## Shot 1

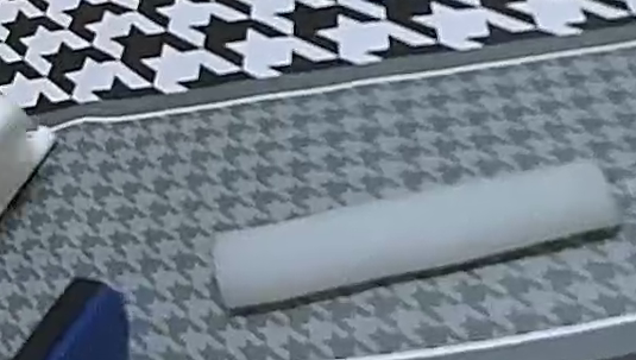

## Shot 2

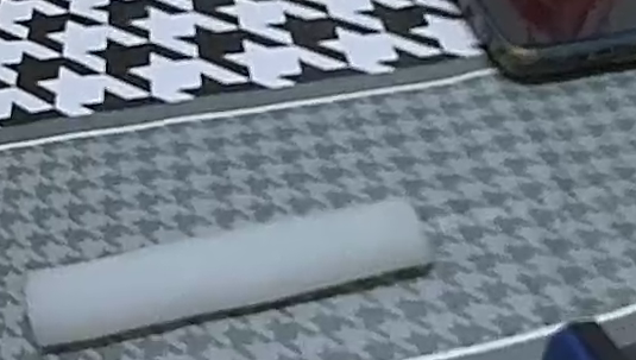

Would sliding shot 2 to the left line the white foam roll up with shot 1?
no

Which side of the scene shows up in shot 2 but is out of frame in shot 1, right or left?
right

